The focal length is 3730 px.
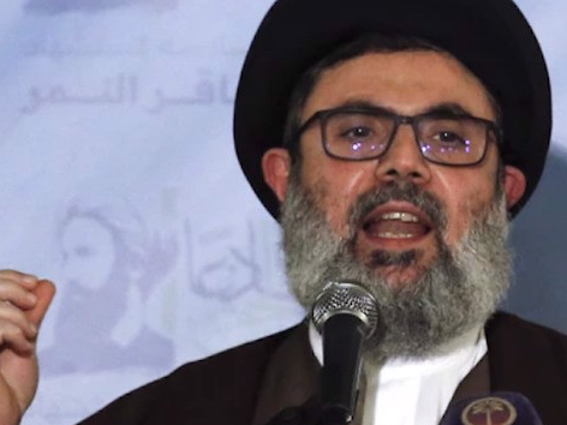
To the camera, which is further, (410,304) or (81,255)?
(81,255)

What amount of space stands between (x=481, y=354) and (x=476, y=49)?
498mm

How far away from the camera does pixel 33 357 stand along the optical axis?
192 inches

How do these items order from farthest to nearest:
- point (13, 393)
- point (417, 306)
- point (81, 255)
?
point (81, 255) → point (417, 306) → point (13, 393)

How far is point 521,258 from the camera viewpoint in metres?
6.94

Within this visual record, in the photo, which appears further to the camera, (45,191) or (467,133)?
(45,191)

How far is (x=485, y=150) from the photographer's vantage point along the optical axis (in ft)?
19.3

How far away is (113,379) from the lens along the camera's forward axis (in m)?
6.79

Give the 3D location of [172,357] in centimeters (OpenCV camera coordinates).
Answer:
(-20, 26, 682)

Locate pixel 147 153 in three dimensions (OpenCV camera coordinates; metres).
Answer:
(-0.25, -0.11, 6.89)

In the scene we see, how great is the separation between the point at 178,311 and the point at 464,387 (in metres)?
1.07

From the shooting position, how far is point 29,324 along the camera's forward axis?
465 centimetres

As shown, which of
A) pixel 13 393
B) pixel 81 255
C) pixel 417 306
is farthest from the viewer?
pixel 81 255

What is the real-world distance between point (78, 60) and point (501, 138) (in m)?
1.09

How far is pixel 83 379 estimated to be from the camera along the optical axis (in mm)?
6789

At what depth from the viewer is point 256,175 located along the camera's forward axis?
21.1 ft

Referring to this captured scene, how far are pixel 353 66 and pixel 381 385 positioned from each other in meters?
0.52

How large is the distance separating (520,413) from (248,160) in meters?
2.33

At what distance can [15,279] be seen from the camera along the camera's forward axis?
4.59 metres

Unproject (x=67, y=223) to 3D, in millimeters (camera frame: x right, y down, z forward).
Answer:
(-395, 21, 6860)

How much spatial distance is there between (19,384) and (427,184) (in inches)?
41.6

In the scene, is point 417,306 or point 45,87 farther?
point 45,87

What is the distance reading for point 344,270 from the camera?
5.79m
